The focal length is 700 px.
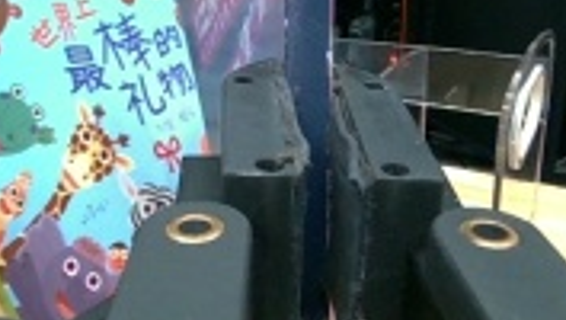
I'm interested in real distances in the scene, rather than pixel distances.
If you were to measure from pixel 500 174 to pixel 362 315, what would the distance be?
0.854 ft

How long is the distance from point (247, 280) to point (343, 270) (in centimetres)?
2.4

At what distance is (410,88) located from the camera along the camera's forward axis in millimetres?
475

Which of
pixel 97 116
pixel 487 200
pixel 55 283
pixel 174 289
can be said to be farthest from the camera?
pixel 487 200

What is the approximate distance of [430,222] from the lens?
0.254 ft

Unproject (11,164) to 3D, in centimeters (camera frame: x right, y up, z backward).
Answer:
(-13.2, -0.2, -33.1)

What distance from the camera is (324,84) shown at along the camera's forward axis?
3.66 inches

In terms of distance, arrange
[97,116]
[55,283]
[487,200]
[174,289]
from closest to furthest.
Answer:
[174,289], [55,283], [97,116], [487,200]

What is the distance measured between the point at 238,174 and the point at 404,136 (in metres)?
0.023

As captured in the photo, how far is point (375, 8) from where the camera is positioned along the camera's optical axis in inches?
83.28

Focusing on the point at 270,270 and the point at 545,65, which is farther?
the point at 545,65

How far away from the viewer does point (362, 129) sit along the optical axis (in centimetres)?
8.7

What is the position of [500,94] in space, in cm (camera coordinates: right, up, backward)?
(13.8, 4.3, -45.0)

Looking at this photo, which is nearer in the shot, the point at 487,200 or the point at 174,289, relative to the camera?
the point at 174,289

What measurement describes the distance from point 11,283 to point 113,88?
0.125 metres

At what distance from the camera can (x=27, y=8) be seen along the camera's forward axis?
35.2 centimetres

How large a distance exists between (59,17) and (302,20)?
30.9 centimetres

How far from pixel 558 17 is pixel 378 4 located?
2.134ft

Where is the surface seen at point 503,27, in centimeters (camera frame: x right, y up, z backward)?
(56.4, 34.3, -179.0)

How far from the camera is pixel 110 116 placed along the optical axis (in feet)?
1.269

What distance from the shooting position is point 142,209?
39.5 cm

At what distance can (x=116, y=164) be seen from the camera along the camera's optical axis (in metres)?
0.384

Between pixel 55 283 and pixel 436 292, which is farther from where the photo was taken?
pixel 55 283
